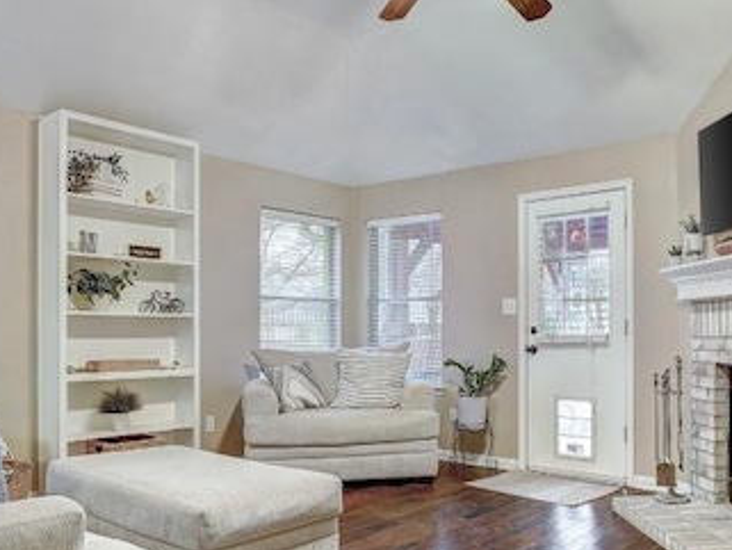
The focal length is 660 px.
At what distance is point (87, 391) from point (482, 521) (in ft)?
8.75

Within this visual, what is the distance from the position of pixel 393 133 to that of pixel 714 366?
298 centimetres

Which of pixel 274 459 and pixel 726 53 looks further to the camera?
pixel 274 459

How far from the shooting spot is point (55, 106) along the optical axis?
14.4ft

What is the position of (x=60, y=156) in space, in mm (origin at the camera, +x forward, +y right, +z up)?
(4260, -1744, 666)

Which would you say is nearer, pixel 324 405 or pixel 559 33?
pixel 559 33

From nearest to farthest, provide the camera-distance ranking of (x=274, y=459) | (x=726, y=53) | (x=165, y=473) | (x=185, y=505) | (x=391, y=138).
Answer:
(x=185, y=505), (x=165, y=473), (x=726, y=53), (x=274, y=459), (x=391, y=138)

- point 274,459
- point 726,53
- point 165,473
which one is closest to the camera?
point 165,473

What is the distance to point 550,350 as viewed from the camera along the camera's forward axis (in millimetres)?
4785

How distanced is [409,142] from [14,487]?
11.5ft

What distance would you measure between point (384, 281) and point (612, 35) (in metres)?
2.92

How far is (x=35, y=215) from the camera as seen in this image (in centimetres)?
438

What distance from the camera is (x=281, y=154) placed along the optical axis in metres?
5.49

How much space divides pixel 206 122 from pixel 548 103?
2.36 m

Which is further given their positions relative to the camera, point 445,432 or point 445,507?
point 445,432

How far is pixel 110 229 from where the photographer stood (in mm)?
4746

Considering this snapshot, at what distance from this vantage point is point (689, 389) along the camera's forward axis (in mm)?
3858

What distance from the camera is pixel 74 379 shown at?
423 centimetres

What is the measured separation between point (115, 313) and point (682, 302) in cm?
358

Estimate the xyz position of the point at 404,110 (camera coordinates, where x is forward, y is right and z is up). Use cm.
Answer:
(502, 32, 119)

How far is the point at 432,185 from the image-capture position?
566 cm

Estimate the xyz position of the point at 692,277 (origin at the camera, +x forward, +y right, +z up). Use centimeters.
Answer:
(355, 186, -1)

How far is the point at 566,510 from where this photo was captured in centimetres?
373
